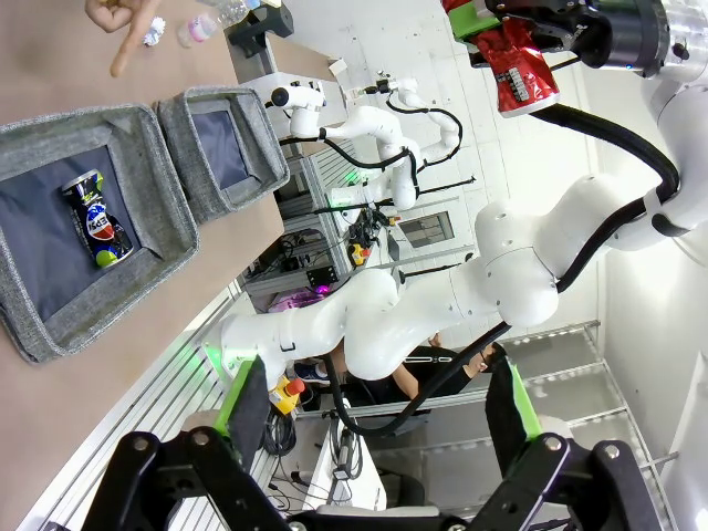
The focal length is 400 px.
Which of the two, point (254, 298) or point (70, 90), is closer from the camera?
point (70, 90)

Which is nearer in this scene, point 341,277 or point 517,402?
point 517,402

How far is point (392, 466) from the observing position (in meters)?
3.010

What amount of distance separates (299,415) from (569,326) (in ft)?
10.731

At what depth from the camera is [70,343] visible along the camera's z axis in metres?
0.339

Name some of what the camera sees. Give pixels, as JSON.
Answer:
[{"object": "black cable", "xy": [620, 133]}]

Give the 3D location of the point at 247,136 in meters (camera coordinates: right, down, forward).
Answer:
(-0.239, -0.289, 0.810)

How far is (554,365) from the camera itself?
3335mm

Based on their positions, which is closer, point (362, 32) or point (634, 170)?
point (634, 170)

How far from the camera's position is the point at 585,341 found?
344.5cm

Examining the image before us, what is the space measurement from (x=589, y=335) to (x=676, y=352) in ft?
5.089

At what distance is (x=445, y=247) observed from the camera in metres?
2.818

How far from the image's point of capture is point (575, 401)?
2.927 meters

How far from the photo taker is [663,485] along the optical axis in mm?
1927

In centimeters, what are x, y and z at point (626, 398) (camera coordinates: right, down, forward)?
(227.1, 108.2, 275.0)

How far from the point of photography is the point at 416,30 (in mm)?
2836

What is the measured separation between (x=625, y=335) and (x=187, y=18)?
11.350 feet

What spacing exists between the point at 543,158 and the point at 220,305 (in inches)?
117.24
